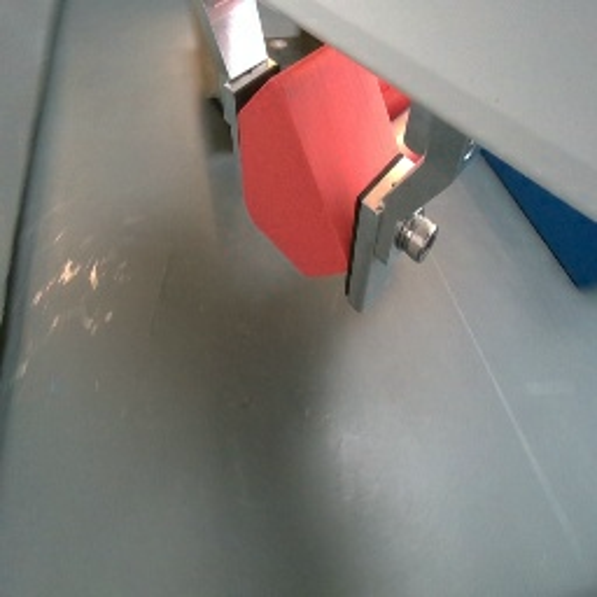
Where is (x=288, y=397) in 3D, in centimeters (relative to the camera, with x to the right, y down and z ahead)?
(-0.2, 3.8, 18.5)

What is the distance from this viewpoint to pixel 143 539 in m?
0.150

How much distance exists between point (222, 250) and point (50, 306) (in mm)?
97

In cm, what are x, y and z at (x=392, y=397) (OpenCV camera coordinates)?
(5.3, 3.9, 19.0)

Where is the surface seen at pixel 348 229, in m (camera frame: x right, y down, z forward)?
(0.021, -0.019, 0.137)

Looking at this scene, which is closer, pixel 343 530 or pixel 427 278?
pixel 343 530

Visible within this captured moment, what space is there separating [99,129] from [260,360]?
191 millimetres

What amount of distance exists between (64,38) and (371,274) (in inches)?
13.69

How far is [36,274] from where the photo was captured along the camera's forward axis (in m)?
0.205

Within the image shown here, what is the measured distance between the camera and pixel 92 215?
230 mm

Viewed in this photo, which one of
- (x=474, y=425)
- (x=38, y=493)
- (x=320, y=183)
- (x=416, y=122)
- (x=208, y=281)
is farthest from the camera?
(x=208, y=281)

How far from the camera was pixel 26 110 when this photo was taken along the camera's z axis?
0.252m

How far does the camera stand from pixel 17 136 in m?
0.236

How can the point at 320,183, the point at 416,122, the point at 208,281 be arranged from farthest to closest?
the point at 208,281, the point at 320,183, the point at 416,122

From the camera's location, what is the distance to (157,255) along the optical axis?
22.0 centimetres

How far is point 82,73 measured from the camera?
30.3 cm

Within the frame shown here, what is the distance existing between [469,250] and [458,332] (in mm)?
56

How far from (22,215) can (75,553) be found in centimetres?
16.3

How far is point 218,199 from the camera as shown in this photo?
0.247 m

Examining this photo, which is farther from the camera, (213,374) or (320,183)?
(213,374)

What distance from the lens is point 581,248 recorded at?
0.233 meters

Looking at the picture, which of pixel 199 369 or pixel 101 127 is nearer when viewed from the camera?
pixel 199 369

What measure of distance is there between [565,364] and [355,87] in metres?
0.178
